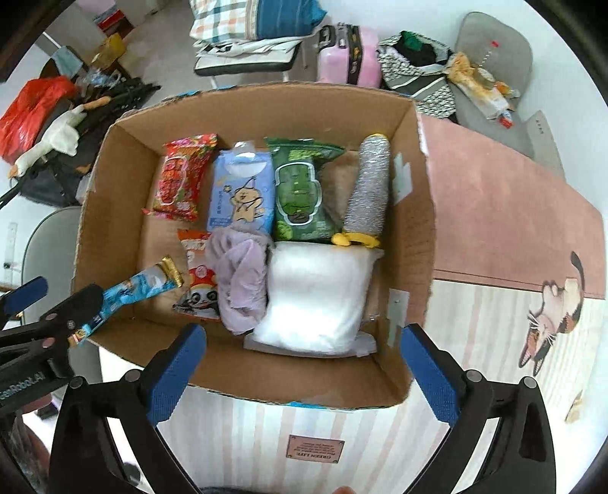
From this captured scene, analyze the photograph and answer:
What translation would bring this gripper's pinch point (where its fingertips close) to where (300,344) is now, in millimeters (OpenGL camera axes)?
(-3, -39, -65)

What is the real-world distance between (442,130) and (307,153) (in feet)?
0.759

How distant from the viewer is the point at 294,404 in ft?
0.451

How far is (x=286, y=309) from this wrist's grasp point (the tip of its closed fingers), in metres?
0.067

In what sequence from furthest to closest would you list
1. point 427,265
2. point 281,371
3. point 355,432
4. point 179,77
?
point 179,77
point 355,432
point 281,371
point 427,265

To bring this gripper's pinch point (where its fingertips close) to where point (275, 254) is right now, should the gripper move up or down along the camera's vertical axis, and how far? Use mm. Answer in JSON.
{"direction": "up", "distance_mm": 40}

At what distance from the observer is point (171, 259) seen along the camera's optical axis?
0.262m

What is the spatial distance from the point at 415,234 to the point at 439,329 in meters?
0.147

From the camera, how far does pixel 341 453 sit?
230mm

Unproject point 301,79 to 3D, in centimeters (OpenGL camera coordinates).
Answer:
(-0.5, 100.6, -104.5)

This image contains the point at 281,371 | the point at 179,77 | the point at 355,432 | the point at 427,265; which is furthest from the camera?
the point at 179,77

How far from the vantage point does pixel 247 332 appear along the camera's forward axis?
0.236m

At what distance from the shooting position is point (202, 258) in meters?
0.213

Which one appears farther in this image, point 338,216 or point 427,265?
point 338,216

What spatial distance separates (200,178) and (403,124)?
235mm

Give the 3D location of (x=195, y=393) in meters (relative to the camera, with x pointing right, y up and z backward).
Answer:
(-0.142, -0.181, -0.252)

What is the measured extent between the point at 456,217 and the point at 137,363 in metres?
0.373

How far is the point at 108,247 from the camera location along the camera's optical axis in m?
0.215

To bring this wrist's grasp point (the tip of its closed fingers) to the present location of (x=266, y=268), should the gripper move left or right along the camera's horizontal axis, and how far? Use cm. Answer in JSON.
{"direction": "left", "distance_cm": 3.2}

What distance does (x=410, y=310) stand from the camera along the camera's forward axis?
6.28 inches

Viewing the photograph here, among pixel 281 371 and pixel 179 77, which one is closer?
pixel 281 371

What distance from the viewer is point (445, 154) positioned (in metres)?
0.257

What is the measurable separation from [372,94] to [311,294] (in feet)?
0.597

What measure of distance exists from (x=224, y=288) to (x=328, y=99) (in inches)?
7.53

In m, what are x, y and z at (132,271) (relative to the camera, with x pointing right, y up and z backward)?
(-0.234, -0.019, -0.262)

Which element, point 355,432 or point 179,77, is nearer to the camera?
point 355,432

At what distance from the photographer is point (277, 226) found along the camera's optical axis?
231 mm
